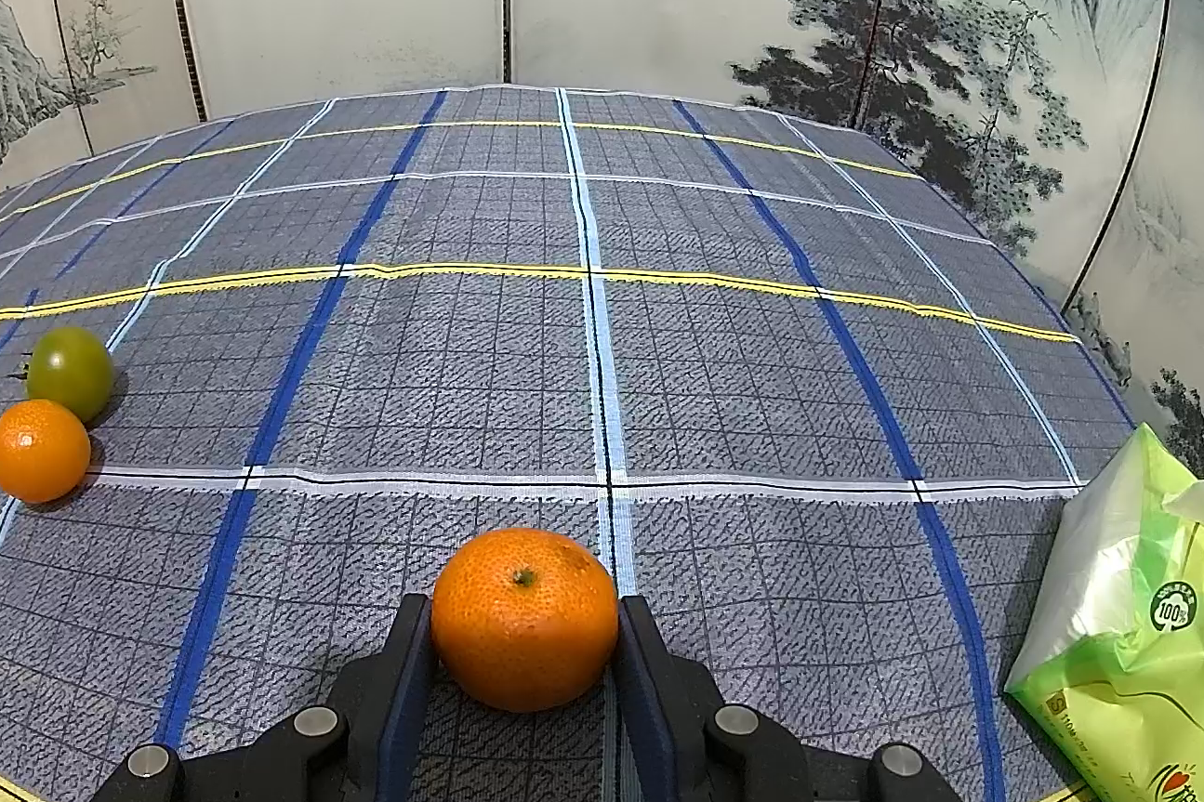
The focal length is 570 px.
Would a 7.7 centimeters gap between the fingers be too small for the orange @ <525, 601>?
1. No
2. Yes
1.
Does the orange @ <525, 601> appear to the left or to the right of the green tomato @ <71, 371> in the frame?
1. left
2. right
2.
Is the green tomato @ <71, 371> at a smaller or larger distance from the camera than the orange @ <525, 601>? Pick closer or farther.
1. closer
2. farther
2.
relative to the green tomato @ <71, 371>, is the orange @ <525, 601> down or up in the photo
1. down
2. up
1.
